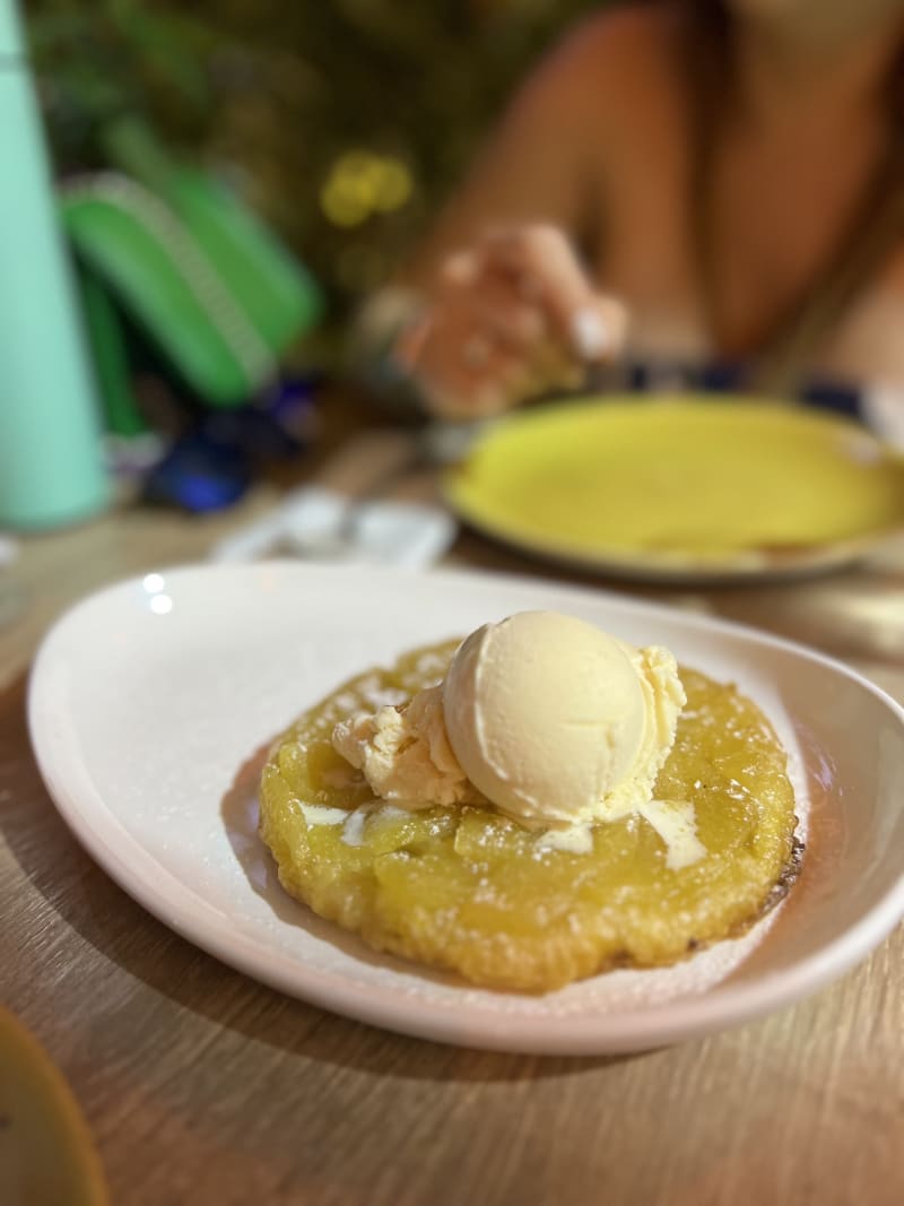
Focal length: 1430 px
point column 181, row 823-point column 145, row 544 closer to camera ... point column 181, row 823
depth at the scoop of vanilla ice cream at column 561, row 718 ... 0.349 metres
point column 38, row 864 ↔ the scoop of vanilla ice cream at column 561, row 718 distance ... 0.140 metres
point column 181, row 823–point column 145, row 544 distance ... 0.181 metres
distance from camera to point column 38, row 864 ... 0.368 metres
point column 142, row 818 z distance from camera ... 0.363 metres
